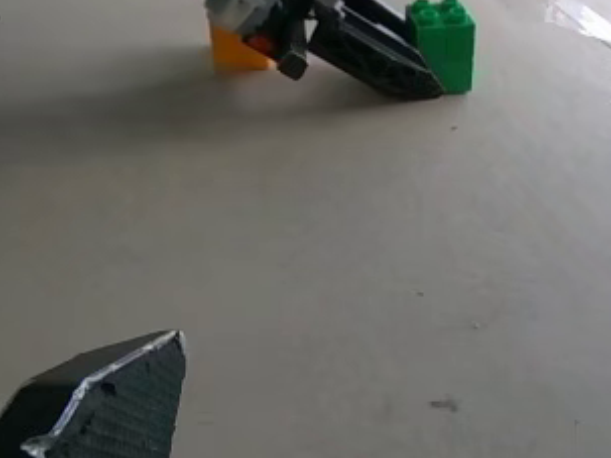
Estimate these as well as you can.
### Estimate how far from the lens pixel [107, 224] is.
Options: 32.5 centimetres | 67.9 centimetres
32.5 centimetres

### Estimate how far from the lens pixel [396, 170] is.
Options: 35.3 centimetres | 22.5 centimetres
35.3 centimetres

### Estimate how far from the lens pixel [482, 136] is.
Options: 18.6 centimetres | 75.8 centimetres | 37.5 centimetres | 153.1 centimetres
37.5 centimetres

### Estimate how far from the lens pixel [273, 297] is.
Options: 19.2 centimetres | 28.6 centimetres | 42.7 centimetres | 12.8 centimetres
28.6 centimetres

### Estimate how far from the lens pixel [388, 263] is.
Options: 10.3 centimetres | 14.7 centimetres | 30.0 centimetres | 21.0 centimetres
30.0 centimetres

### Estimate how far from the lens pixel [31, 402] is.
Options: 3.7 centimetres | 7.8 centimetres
7.8 centimetres

